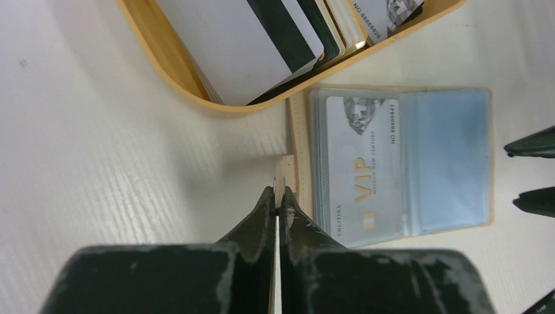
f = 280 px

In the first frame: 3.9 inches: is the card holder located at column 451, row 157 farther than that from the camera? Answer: Yes.
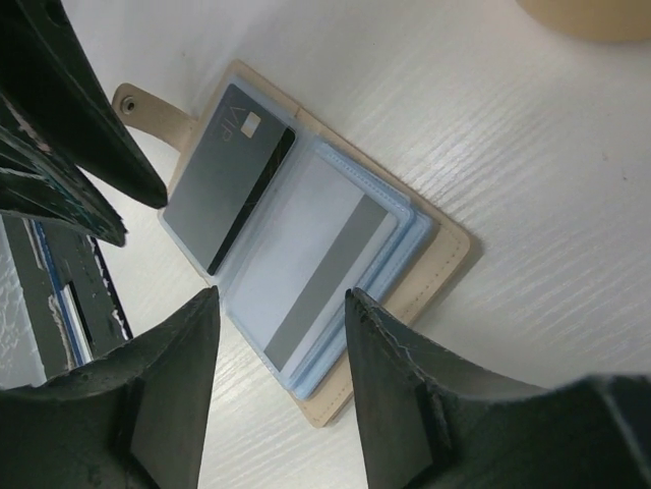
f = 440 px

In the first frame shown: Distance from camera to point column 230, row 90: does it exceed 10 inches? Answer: No.
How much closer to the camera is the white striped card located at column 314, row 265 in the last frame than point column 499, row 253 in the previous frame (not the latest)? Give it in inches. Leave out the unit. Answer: 1.5
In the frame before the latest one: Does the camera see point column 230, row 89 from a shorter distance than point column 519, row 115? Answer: Yes.
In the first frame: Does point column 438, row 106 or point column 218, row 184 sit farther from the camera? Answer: point column 438, row 106
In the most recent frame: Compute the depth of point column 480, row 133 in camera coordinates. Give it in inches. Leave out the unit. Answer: 6.4
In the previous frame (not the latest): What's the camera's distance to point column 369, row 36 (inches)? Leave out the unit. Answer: 6.7
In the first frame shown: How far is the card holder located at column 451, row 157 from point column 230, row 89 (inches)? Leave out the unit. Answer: 6.5
